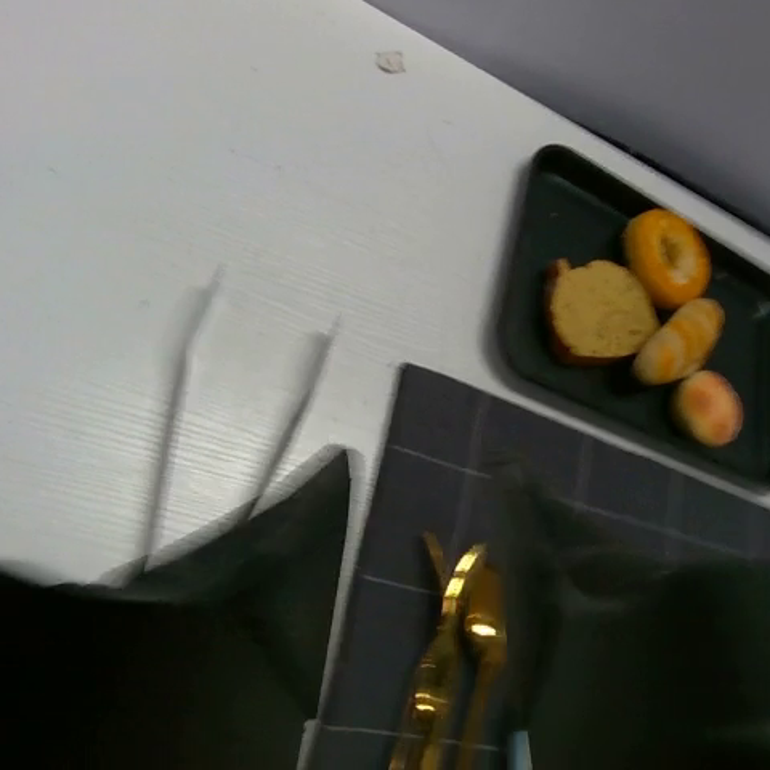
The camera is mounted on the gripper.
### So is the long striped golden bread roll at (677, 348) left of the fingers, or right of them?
Looks like right.

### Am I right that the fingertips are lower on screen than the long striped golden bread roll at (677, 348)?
Yes.

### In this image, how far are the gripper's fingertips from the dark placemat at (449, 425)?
roughly 31 cm

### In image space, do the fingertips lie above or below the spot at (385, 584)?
In the picture, the fingertips are above the spot at (385, 584).

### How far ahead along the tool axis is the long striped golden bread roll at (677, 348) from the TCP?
The long striped golden bread roll at (677, 348) is 27 cm ahead.

